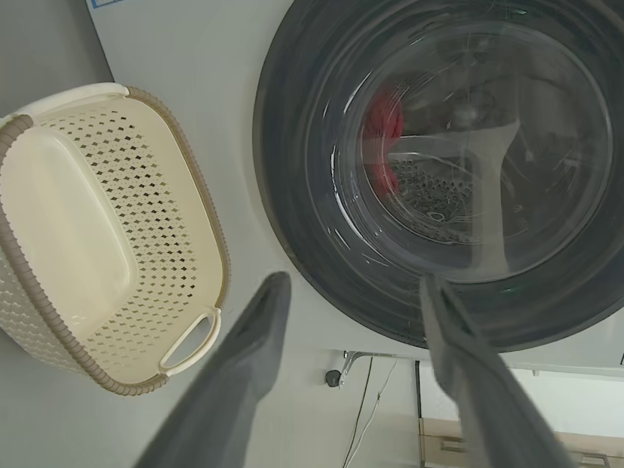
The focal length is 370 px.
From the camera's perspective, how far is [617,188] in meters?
0.332

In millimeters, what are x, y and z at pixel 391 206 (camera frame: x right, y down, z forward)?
(111, -38, 505)

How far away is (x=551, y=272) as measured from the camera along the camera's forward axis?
0.394 meters

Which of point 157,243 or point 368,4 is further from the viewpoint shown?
point 157,243

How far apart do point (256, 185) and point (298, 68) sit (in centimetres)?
14.1

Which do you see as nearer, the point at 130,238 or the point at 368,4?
the point at 368,4

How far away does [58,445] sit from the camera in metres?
0.434

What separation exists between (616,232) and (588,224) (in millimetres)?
28

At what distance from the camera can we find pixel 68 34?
1.540ft

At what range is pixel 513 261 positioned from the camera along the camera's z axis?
1.411 ft

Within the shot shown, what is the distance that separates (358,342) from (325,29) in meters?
0.415

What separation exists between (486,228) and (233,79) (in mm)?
354

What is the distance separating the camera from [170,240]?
0.506m

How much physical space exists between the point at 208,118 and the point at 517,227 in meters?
0.399

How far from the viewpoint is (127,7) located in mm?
437

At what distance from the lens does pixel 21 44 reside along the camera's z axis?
0.421 meters

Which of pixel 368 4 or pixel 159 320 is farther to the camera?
pixel 159 320

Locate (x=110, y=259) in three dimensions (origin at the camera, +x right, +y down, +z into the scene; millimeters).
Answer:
(-256, 34, 505)

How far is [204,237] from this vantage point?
0.495 m

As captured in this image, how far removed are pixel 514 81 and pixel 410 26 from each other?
0.422ft

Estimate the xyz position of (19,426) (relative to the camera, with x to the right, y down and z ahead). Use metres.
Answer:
(-0.301, 0.199, 0.399)
